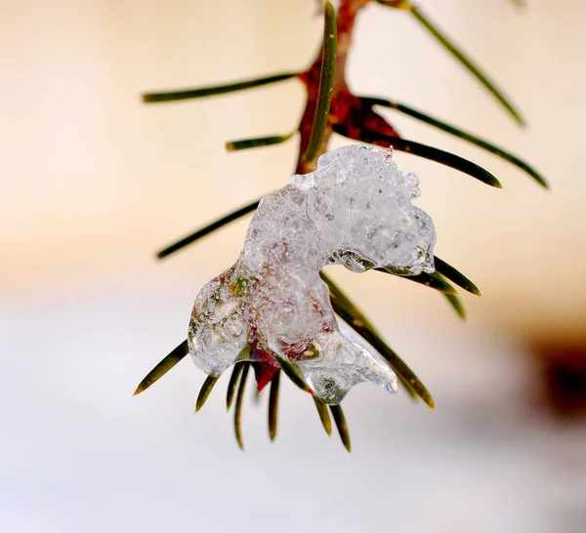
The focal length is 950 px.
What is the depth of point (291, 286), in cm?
7.5
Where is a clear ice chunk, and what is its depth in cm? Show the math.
Position in the image: (294, 261)
Edge pixels: (218, 374), (396, 165)
Size in the image = sqrt((396 - 218)^2 + (374 - 165)^2) = 275 px
True size: about 2.2 cm
Depth = focal length * true size / size in the image = 950 * 2.2 / 275 = 7.6 cm
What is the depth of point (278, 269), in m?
0.07
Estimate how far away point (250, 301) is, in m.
0.07
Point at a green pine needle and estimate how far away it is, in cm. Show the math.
Position in the image: (460, 134)
Edge pixels: (364, 97), (548, 184)
Size in the image = sqrt((548 - 364)^2 + (184 - 97)^2) = 204 px
True size: about 1.9 cm
Depth = focal length * true size / size in the image = 950 * 1.9 / 204 = 8.8 cm
